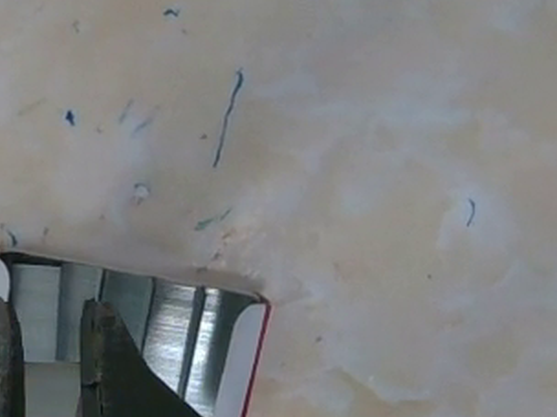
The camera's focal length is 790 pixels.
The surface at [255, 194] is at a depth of 20.4 centimetres.
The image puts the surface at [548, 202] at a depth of 22.0 centimetres.
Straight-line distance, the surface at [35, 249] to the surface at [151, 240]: 3.0 centimetres.
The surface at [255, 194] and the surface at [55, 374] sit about 6.9 centimetres from each other.
